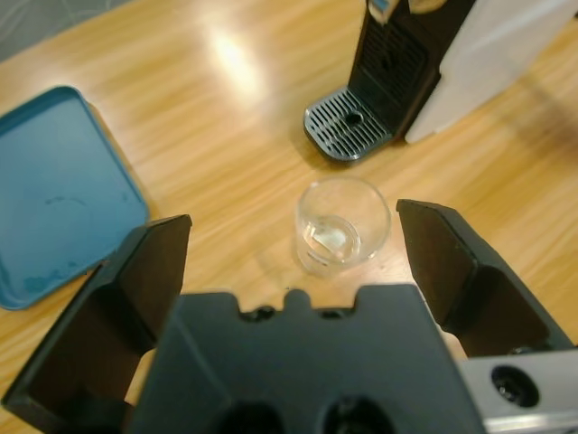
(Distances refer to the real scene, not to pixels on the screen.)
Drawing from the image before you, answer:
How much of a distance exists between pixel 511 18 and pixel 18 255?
0.48 meters

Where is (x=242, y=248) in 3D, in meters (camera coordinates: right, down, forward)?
(-0.054, 0.014, 0.276)

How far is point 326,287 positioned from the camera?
0.26 meters

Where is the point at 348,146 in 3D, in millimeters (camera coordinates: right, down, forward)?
(57, -94, 286)

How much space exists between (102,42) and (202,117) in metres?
0.20

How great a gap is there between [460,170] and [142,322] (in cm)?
33.9

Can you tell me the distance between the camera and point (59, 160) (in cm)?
30.1

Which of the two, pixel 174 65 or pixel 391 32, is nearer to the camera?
pixel 391 32

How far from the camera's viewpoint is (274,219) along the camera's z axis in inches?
11.26

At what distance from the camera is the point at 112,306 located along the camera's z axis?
0.242 ft

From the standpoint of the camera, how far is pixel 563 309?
26.0 centimetres

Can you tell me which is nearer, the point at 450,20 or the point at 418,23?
the point at 450,20

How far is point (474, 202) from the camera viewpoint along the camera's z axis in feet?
0.96

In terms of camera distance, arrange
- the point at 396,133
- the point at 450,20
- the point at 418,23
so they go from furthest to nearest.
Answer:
the point at 396,133 > the point at 418,23 > the point at 450,20

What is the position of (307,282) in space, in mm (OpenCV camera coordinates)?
(12, 48, 265)

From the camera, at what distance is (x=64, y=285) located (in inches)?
10.13

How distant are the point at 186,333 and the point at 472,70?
0.29 m

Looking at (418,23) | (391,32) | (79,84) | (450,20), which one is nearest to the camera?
(450,20)

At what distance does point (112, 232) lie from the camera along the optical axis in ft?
0.91

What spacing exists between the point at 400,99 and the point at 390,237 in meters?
0.13

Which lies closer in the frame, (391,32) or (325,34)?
(391,32)

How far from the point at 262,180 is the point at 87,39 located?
0.33 meters

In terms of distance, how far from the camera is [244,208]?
11.40 inches
